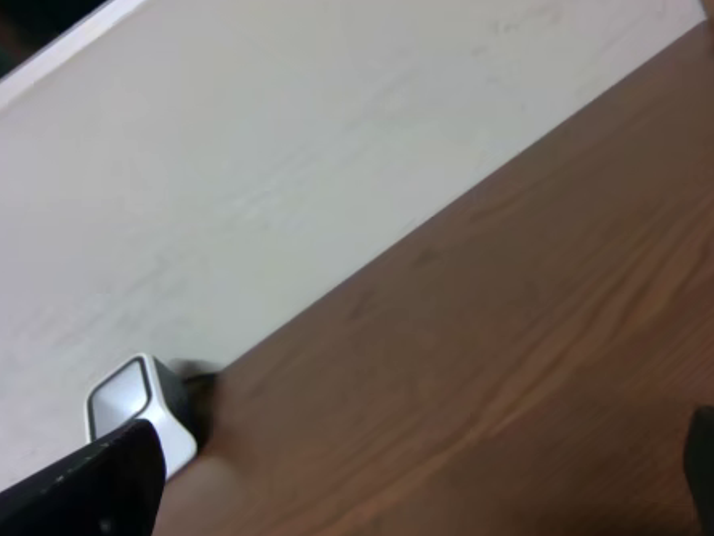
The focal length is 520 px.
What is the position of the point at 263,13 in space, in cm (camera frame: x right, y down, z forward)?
(-9.2, -25.6, 53.6)

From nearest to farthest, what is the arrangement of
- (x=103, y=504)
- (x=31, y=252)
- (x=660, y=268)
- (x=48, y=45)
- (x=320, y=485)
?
1. (x=103, y=504)
2. (x=660, y=268)
3. (x=320, y=485)
4. (x=48, y=45)
5. (x=31, y=252)

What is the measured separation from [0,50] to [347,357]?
0.52m

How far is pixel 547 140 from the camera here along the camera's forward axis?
1.942 ft

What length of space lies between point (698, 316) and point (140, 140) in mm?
529

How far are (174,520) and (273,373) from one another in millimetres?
161

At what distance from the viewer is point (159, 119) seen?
1.828 ft

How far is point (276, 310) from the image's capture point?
2.111 ft

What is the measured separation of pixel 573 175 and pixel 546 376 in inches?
9.92

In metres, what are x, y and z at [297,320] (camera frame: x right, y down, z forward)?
(-0.069, 0.062, 0.631)

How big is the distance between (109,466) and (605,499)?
0.24 meters

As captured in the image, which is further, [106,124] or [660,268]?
[106,124]

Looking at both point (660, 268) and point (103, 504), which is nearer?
point (103, 504)

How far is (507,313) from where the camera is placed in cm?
39.4

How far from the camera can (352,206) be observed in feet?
2.01

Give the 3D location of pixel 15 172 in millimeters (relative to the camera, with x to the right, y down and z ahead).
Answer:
(-339, -95, 558)

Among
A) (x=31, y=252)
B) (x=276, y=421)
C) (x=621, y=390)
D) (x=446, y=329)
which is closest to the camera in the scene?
(x=621, y=390)

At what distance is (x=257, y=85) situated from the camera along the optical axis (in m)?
0.56

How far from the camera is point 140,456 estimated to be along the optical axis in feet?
0.30

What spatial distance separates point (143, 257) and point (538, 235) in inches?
16.68

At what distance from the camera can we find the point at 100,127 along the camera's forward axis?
0.55 metres

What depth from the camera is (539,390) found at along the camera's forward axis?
0.32 m

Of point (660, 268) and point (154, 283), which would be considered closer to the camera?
point (660, 268)
